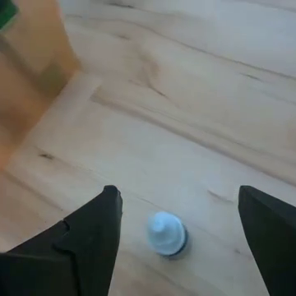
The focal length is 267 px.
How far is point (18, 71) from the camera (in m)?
0.17
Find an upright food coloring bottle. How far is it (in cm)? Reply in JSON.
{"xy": [167, 233], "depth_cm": 10.7}
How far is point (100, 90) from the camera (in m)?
0.21
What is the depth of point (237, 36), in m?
0.20
